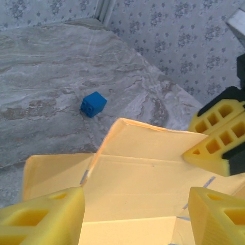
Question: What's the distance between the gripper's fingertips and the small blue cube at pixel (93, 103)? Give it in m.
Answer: 0.318m

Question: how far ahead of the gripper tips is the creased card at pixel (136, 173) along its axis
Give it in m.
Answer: 0.064m

